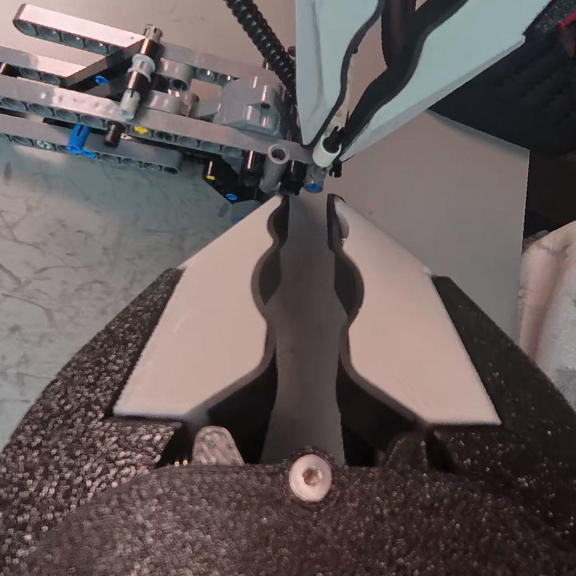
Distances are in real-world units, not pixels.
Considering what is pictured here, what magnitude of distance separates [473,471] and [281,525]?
3.0 centimetres

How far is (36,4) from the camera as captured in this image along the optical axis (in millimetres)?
169

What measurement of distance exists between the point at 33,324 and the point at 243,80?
120 mm

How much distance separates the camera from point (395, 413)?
2.68 inches

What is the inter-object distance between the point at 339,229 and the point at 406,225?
10.8 cm

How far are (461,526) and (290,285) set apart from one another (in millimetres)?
133

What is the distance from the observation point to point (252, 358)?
76 mm

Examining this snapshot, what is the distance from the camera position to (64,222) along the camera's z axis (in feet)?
0.51

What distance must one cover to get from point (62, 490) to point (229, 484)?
0.082 ft

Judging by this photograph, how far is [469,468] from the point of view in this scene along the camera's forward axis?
2.33 inches

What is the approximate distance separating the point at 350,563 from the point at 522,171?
286 millimetres

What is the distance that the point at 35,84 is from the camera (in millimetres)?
121

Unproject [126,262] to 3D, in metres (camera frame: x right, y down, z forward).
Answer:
(-0.066, -0.013, 0.158)

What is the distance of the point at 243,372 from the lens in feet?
0.24

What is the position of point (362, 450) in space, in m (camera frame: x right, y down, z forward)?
(0.033, 0.068, 0.171)

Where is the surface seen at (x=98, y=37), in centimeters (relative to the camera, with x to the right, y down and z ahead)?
(-6.9, -9.3, 12.9)

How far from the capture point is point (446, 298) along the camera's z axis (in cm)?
8.7

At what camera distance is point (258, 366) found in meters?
0.07
